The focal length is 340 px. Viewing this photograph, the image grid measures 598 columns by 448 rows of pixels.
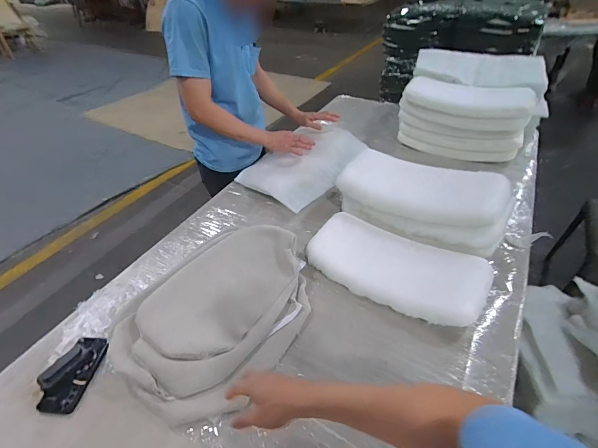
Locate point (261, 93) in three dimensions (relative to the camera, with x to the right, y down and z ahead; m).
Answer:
(-0.155, -0.534, 1.369)

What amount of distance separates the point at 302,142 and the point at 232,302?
25.70 inches

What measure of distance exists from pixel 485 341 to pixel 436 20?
2065 mm

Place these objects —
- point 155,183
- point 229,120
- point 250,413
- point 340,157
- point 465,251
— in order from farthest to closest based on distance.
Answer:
point 155,183 → point 340,157 → point 229,120 → point 465,251 → point 250,413

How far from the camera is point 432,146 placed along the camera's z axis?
1405mm

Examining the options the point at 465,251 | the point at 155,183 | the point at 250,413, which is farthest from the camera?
the point at 155,183

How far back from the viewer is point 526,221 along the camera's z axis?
1078 mm

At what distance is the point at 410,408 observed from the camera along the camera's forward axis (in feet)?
1.304

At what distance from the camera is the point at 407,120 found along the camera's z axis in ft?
4.588

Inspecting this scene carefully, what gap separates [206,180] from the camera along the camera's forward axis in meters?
1.380

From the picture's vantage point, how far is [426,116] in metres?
1.351

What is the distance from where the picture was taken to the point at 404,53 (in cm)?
231.6

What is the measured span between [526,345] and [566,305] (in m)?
0.302

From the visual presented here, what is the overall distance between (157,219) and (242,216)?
1.503 metres

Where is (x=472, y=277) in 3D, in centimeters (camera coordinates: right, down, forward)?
(41.3, 12.8, 79.9)

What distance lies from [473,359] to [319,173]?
2.449ft

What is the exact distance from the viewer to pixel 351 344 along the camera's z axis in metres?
0.787

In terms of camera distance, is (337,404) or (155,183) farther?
(155,183)

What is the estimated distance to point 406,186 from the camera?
1.029 m

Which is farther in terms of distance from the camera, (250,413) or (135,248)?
(135,248)

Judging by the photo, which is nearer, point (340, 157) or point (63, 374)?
point (63, 374)

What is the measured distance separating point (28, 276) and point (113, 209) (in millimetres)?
655

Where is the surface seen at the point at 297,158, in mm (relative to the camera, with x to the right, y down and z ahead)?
(-7, -248, 1264)
